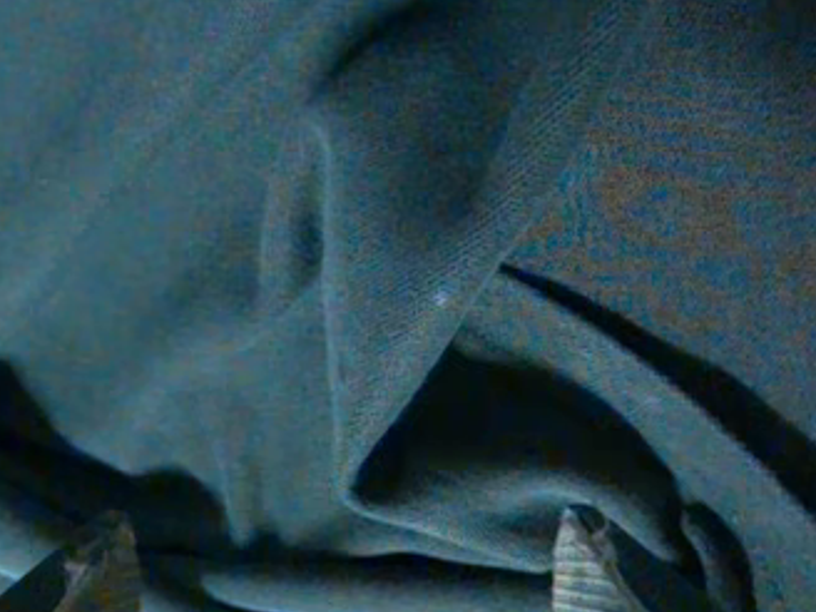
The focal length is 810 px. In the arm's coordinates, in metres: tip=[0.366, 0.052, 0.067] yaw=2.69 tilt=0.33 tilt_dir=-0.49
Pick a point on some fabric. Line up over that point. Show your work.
Fabric: at (444, 180)
Going straight down, the gripper lands at: (469, 306)
Offset right in the image ≈ -0.003 m
Offset up in the image ≈ 0.031 m
Image right, in the arm's axes = (cos(yaw), sin(yaw)) = (cos(2.69), sin(2.69)) = (-0.900, 0.436)
Image up, in the arm's axes = (-sin(yaw), cos(yaw)) = (-0.436, -0.900)
Move = offset right × image right + offset up × image up = -0.003 × (-0.900, 0.436) + 0.031 × (-0.436, -0.900) = (-0.011, -0.029) m
Target = tip + move = (0.366, 0.052) + (-0.011, -0.029) = (0.355, 0.023) m
Distance to move = √((-0.011)² + (-0.029)²) = 0.031 m
Lined up to begin with (within 0.02 m)? 0.031 ≥ 0.02, so no
